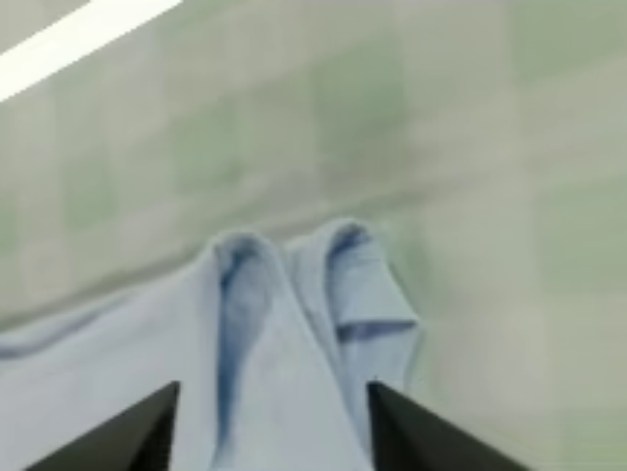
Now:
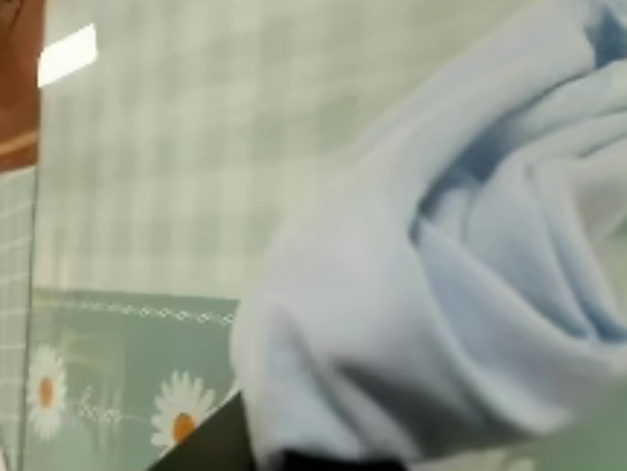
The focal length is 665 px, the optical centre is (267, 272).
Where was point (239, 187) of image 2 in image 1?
out of view
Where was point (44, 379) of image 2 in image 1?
out of view
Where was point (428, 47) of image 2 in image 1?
out of view
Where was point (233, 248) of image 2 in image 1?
out of view
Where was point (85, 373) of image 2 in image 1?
out of view
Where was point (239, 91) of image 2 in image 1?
out of view
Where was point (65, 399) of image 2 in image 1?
out of view
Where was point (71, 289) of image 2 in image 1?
out of view
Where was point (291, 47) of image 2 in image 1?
out of view
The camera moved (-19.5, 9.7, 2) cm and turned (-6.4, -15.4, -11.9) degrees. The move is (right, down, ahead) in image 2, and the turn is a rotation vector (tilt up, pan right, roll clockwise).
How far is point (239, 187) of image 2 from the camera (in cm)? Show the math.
In image 1: out of view, so can't triangulate
Depth by eye: about 58.8 cm
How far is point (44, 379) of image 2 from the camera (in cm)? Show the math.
In image 1: out of view, so can't triangulate
Depth by eye: about 86.5 cm
